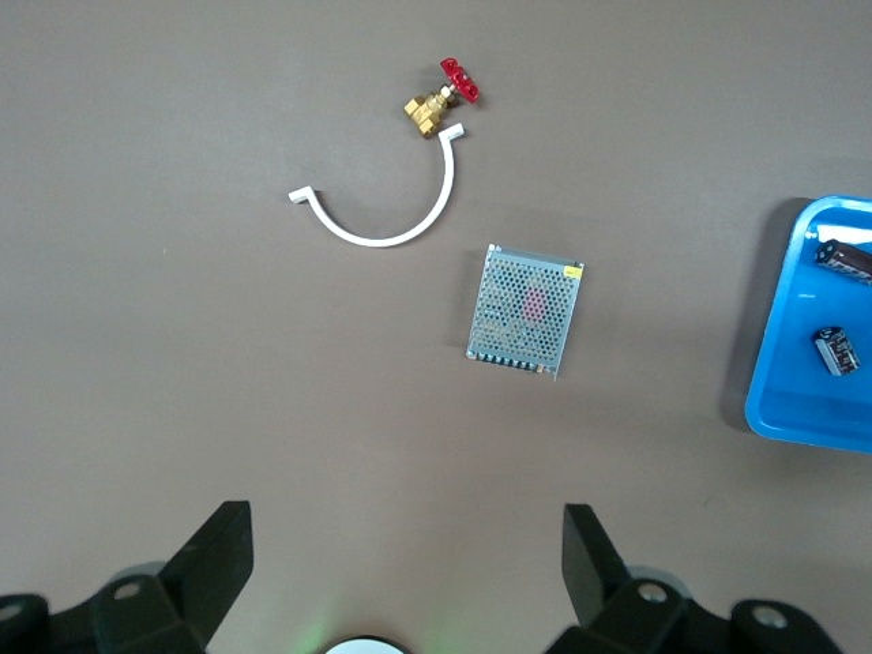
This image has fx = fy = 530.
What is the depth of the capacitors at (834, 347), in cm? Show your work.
Physical span: about 5.7 cm
Edge pixels: (825, 329), (847, 374)
Span in pixels = sqrt((847 - 825)^2 + (374 - 329)^2) = 50 px
Distance = focal length * physical span / span in pixels = 530 * 5.7 / 50 = 60.4 cm
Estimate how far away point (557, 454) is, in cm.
62.7
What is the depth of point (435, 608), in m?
0.677
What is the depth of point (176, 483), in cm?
66.1
